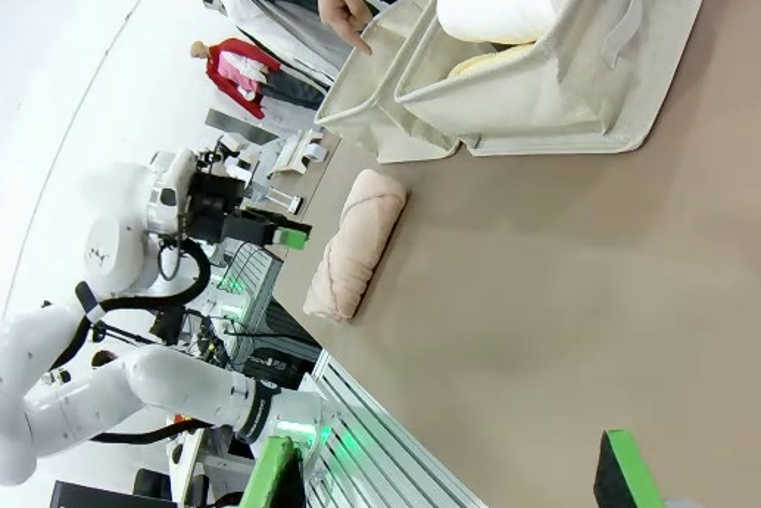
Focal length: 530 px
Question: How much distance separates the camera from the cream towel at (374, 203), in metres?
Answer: Approximately 0.69 m.

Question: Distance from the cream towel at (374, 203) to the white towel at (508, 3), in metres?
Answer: Looks like 0.36 m.

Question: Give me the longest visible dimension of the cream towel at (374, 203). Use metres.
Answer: Around 0.21 m, longest side.

